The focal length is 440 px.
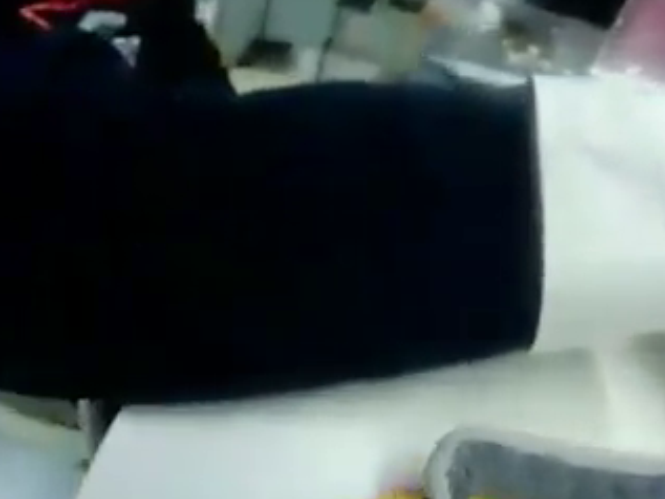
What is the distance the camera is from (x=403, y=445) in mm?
149

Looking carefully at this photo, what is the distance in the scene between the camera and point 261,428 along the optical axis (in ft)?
0.48

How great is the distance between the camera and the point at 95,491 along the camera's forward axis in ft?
0.36

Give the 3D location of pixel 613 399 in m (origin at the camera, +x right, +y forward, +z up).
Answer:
(0.143, 0.187, -0.077)

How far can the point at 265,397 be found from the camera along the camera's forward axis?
16.1 centimetres

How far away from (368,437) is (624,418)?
133 millimetres

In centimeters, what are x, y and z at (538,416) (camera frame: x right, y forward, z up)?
(8.8, 17.0, -7.3)

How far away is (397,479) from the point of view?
13.4 cm

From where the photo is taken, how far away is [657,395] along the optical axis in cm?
19.3

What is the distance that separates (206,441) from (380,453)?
0.06 meters

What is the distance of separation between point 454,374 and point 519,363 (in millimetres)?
41

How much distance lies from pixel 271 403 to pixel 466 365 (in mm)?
95

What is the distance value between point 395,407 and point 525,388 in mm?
68

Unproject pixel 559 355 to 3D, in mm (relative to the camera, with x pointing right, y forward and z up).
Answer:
(122, 215, -57)

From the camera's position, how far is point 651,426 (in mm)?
168

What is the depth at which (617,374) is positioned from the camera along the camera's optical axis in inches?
8.12

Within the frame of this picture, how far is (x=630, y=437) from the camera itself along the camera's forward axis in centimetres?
16.1
